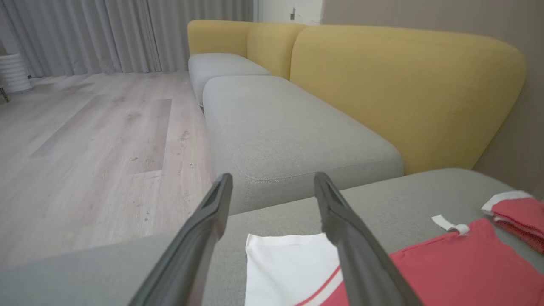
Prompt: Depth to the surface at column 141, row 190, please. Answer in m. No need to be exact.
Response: That's 0.91 m.

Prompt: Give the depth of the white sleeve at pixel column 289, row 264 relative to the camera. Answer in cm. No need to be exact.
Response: Around 28 cm.

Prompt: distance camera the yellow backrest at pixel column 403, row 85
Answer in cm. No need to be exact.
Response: The yellow backrest at pixel column 403, row 85 sits about 68 cm away.

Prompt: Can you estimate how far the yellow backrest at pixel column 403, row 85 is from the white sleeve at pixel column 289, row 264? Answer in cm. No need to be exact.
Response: Somewhere around 70 cm.

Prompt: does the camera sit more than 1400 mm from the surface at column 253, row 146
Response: no

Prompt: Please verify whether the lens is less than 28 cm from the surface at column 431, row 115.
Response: no

